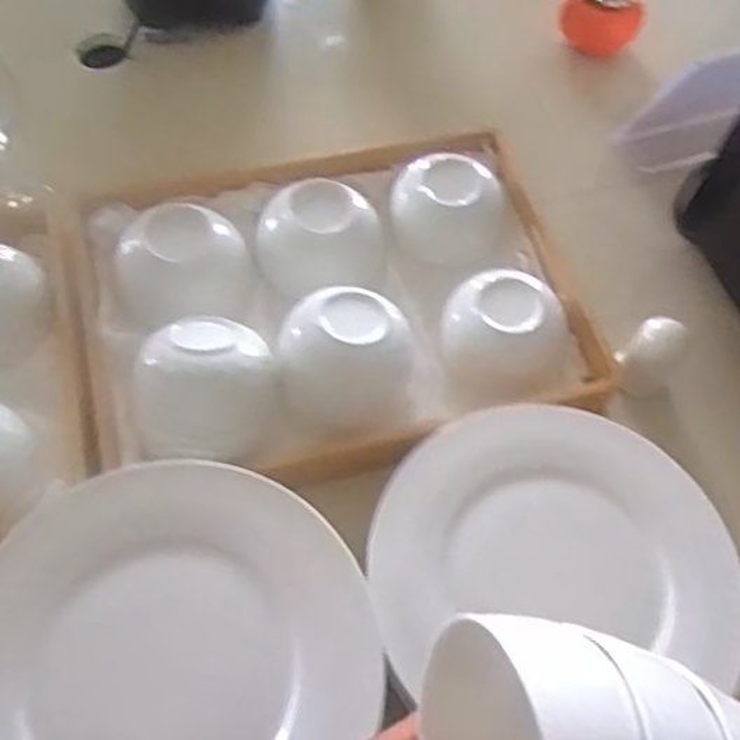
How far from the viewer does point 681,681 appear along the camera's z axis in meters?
0.27

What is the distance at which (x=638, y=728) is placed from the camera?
0.761 feet

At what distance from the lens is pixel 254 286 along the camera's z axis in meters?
0.71

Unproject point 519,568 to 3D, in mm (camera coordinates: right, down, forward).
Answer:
(101, 134, 534)

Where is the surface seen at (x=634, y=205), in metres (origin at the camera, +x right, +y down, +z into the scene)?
(0.265, -0.165, 0.792)

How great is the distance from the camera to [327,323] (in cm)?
58.6

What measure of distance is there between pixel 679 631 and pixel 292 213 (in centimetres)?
43.5

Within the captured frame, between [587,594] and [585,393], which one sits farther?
[585,393]

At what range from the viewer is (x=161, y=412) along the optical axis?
22.41 inches

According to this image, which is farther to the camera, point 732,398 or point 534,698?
point 732,398

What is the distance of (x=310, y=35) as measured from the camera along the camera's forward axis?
0.93 m

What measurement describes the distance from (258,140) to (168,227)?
0.32 meters

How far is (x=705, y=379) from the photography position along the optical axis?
686 mm

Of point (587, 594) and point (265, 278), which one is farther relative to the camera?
point (265, 278)

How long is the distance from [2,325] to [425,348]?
0.35 m

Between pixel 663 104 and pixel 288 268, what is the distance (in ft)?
1.44

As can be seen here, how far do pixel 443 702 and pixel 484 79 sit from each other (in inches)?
34.60

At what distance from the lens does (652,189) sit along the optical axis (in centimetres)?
79.8

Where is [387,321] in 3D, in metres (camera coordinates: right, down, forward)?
(0.013, -0.037, 0.598)

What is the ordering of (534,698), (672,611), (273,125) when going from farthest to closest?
(273,125), (672,611), (534,698)

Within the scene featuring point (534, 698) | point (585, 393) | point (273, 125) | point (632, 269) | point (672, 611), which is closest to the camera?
point (534, 698)

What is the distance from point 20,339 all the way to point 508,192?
0.45 meters

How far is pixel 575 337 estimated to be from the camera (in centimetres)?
67.7
